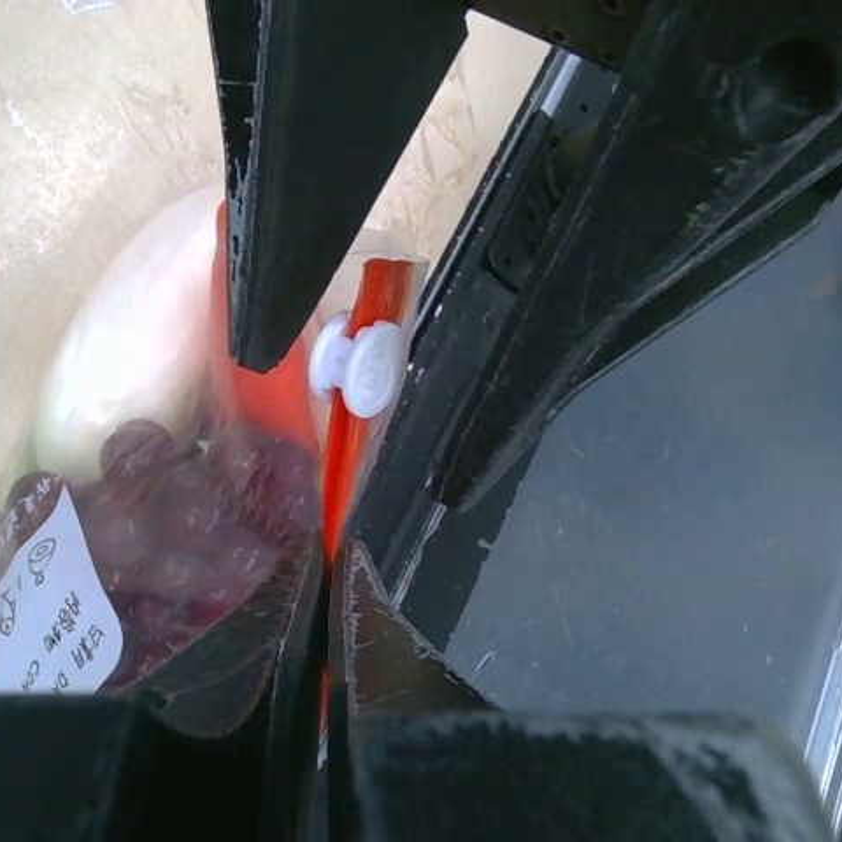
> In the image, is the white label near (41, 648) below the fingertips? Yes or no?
Yes.
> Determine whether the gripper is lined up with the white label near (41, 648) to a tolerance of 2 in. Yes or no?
No.
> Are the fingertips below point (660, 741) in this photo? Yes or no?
No.
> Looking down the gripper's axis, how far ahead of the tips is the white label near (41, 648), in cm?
0.5 cm.
